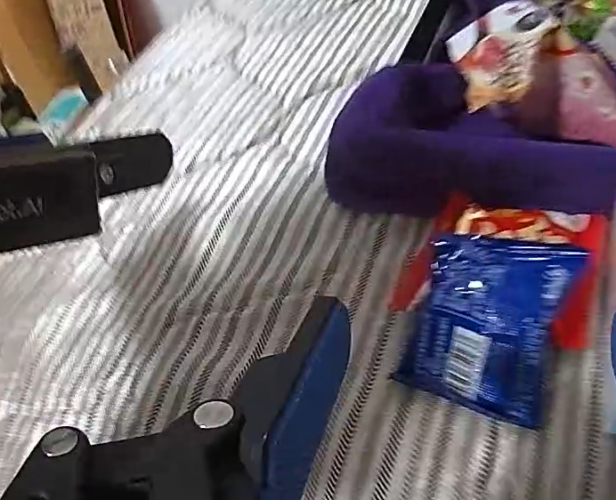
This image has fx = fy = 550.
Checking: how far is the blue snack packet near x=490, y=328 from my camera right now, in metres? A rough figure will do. approx. 0.16 metres
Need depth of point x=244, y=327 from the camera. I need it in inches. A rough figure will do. approx. 9 inches
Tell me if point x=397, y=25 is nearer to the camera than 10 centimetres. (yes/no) no
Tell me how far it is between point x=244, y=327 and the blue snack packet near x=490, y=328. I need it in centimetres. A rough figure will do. approx. 10 centimetres
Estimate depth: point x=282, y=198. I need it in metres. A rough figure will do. approx. 0.26 metres
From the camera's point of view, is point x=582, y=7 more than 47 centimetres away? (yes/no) no
